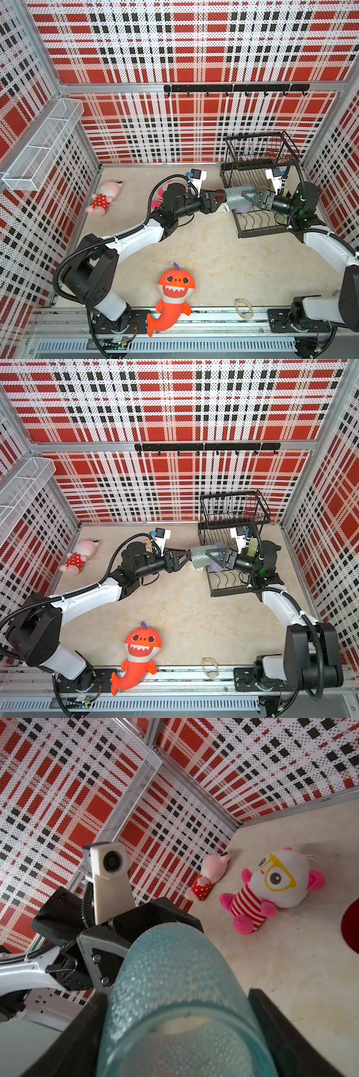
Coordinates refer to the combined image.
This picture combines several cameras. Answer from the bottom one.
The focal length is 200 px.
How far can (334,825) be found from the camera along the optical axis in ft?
1.415

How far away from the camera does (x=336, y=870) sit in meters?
0.376

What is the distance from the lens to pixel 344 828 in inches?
16.03

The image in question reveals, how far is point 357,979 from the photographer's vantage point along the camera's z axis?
0.900ft

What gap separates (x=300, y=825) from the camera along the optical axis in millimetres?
521

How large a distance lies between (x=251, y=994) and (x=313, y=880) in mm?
358

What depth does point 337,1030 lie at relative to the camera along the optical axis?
265 millimetres

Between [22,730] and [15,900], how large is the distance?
1.681ft

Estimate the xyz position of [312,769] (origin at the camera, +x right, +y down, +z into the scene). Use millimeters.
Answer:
(330, -297, 498)

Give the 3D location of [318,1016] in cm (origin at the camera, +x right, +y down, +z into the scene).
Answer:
(19.6, 15.6, 28.9)

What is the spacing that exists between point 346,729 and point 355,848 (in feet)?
0.732

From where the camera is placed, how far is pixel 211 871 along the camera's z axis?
27.45 inches

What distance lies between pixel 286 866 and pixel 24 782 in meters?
0.813

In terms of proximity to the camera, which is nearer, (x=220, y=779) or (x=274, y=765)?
(x=274, y=765)

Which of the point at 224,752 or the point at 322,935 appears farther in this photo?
the point at 224,752

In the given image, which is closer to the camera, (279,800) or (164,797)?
(279,800)

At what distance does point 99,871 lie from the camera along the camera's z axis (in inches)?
8.01

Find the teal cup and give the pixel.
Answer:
(167, 960)
